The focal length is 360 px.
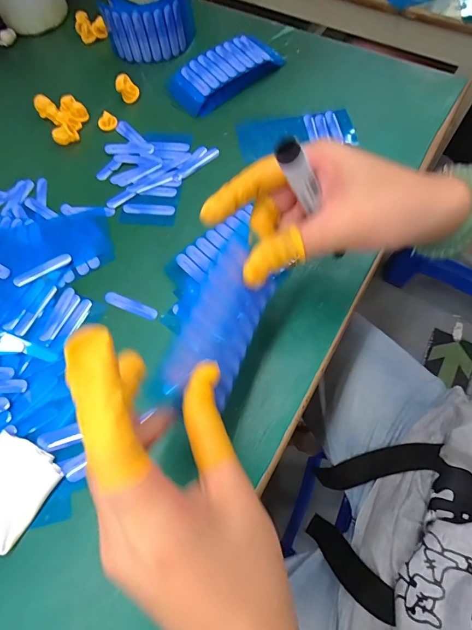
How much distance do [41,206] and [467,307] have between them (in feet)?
3.79

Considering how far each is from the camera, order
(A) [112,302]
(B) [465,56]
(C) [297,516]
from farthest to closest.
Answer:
(C) [297,516] → (B) [465,56] → (A) [112,302]

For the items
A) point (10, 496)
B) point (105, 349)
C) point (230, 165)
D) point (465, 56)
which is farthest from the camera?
point (465, 56)

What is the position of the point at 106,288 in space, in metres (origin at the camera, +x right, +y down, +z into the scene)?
(-0.114, -0.023, 0.320)

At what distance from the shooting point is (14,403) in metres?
0.28

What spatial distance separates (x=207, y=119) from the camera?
400mm

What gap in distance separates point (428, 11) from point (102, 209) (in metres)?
0.47

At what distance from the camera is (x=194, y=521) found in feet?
0.45

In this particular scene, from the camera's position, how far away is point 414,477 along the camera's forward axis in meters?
0.37

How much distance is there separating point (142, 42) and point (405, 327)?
1.04 m

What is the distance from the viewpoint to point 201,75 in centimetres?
40.2

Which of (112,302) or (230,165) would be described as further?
(230,165)

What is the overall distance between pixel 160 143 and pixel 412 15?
377 millimetres

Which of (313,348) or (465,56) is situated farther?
(465,56)

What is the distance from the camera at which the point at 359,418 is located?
1.501 feet

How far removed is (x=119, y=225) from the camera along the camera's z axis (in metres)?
0.35

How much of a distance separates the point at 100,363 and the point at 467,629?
286 mm

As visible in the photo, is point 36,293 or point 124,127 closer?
point 36,293

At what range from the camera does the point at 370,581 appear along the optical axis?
343mm

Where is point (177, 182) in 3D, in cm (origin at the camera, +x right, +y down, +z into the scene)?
(-5.9, -13.4, 36.7)

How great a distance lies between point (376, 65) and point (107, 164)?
0.33 meters

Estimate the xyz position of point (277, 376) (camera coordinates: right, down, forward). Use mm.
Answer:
(32, 48, 284)

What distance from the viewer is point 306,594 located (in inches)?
15.72
